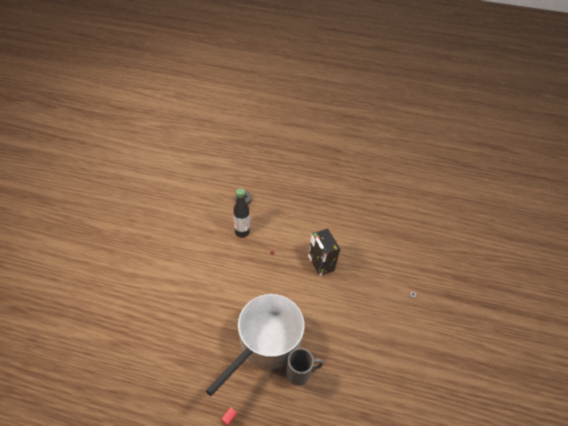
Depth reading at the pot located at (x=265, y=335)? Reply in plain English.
About 4.3 ft from the camera.

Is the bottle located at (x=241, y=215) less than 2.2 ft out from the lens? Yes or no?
No

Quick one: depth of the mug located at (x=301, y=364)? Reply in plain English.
About 4.1 ft from the camera.

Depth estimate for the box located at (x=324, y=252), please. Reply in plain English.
About 4.4 ft from the camera.

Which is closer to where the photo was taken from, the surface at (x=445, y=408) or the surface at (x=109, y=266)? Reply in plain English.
It looks like the surface at (x=445, y=408) is nearer.

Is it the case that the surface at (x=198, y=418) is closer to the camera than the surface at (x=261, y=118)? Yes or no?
Yes

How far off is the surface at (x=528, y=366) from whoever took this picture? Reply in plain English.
4.2 ft.

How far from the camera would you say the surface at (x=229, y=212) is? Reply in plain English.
It's roughly 5.4 ft from the lens.

